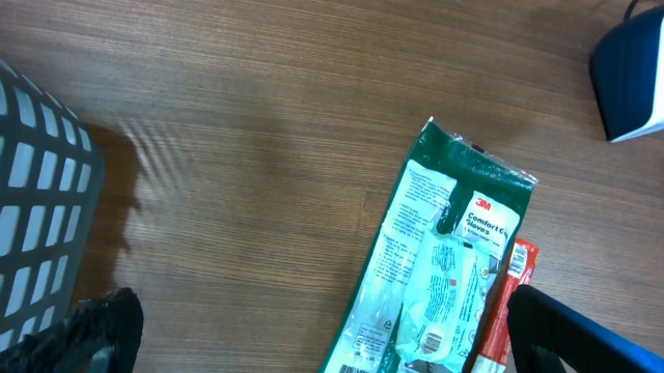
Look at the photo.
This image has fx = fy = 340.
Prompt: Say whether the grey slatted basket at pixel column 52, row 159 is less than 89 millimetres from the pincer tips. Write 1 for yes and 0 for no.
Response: 0

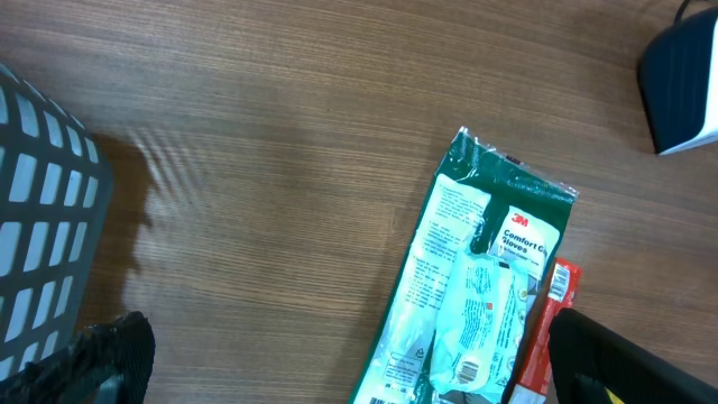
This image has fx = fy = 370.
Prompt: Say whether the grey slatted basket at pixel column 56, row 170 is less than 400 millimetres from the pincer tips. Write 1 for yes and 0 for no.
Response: 1

